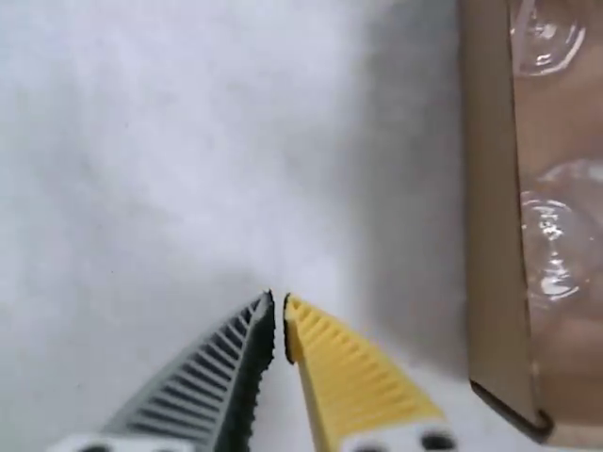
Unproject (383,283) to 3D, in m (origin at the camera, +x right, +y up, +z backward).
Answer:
(0.028, -0.020, -0.147)

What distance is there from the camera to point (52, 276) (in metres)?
0.16

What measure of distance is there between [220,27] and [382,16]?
0.06 m

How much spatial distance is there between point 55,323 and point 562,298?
17.5 cm

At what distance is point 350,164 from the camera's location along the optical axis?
155 mm

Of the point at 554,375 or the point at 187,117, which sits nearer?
the point at 554,375

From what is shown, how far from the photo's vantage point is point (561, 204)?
0.15 meters

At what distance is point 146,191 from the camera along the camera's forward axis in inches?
6.29

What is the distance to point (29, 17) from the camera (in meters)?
0.17

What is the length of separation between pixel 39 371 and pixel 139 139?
3.57 inches

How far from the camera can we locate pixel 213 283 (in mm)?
152

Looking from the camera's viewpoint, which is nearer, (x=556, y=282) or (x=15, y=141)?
(x=556, y=282)

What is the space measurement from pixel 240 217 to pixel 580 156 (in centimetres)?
12.1

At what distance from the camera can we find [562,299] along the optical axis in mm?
142

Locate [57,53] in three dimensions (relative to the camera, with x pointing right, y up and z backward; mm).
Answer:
(-98, 69, -170)

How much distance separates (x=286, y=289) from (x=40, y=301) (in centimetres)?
9.0

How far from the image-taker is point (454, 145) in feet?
0.51

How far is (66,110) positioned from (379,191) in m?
0.12

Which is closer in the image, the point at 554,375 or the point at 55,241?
the point at 554,375

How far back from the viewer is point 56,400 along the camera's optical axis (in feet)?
0.48

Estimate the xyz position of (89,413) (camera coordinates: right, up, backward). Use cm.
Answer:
(-7.4, -6.5, -14.7)
